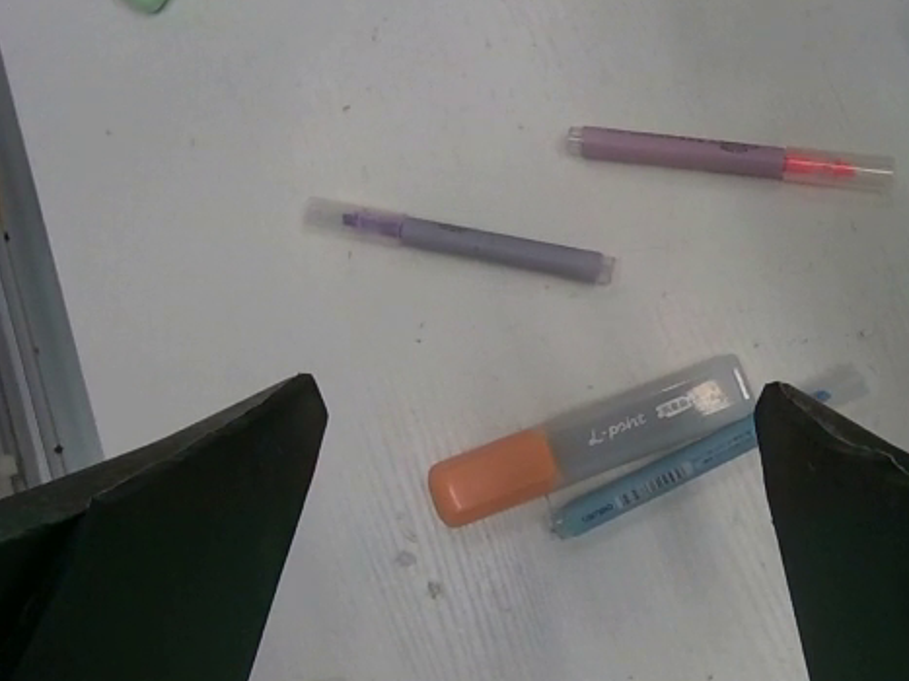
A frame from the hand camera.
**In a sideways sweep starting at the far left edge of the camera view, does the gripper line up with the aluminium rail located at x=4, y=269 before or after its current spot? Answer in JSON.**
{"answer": "before"}

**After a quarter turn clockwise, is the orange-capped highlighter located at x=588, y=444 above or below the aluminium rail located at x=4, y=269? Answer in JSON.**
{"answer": "below"}

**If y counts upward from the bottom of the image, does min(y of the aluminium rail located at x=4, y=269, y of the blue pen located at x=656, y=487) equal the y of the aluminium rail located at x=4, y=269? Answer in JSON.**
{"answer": "no"}

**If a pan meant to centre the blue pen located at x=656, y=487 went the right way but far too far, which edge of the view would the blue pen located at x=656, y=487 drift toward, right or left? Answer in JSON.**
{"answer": "left"}

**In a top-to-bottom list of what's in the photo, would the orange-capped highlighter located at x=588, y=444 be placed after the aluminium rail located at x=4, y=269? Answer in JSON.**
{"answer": "yes"}

